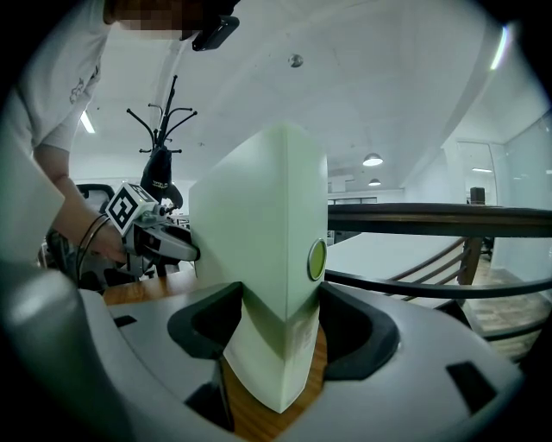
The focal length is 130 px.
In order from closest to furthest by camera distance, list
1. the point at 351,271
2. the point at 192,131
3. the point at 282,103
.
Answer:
the point at 351,271
the point at 282,103
the point at 192,131

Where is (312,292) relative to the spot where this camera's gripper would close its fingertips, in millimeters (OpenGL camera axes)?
(33, 1, 20)

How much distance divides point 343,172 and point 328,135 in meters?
2.799

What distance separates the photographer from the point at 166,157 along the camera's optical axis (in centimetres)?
44.4

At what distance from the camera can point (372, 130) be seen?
2930mm

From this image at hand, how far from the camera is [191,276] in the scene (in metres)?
0.493

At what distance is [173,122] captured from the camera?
2387mm

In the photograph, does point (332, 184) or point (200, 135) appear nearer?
point (200, 135)

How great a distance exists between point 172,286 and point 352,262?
1879mm

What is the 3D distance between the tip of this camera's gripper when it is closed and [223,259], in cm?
4.8

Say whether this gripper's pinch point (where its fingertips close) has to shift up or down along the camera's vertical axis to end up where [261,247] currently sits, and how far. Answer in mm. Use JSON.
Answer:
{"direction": "up", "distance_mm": 35}

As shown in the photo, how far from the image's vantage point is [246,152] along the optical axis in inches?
3.62

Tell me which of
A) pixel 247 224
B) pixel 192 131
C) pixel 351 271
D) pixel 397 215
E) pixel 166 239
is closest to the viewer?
pixel 247 224

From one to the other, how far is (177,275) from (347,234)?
7.457 m

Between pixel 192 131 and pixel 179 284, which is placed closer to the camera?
pixel 179 284

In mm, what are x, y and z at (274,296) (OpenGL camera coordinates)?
(-2, -48, -76)

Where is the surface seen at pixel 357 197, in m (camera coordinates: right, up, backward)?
(4.058, 1.181, -5.952)

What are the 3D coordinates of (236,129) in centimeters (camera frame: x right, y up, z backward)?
(-120.9, 270.1, -333.6)

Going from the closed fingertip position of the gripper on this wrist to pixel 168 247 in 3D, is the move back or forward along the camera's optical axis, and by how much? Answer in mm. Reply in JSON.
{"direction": "forward", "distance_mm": 52}

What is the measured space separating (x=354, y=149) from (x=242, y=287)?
18.577 ft

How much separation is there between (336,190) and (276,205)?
259.27 inches

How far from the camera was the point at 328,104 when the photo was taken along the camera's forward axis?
2362 mm

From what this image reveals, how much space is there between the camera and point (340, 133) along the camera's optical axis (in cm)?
335.5

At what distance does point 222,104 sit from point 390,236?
159.36 inches

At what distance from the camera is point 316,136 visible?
3700mm

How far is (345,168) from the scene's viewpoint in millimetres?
5659

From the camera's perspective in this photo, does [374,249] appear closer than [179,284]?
No
